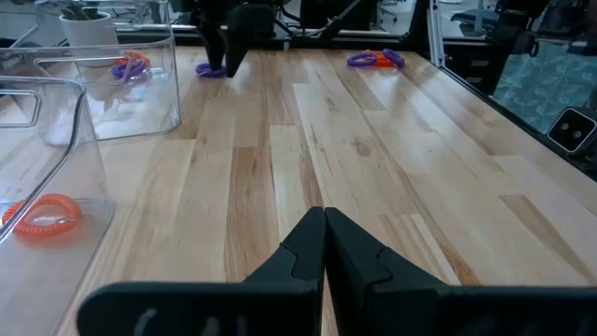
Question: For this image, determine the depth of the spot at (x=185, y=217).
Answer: 260 mm

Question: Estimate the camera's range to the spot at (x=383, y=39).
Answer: 685 mm

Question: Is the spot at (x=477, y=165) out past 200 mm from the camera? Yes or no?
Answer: yes

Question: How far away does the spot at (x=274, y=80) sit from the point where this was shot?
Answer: 518 mm

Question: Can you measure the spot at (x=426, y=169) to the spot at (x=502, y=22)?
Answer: 612 mm

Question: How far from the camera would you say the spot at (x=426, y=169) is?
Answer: 336 mm

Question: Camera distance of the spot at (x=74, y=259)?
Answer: 222 mm

